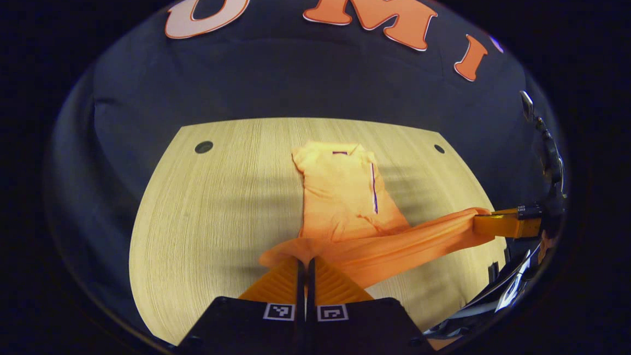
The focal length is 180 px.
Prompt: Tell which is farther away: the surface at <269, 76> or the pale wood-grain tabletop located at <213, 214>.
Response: The surface at <269, 76>.

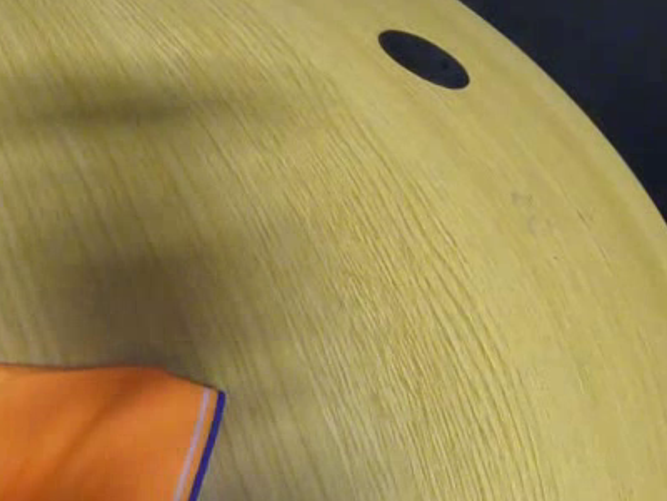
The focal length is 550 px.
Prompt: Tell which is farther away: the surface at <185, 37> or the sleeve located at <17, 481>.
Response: The surface at <185, 37>.

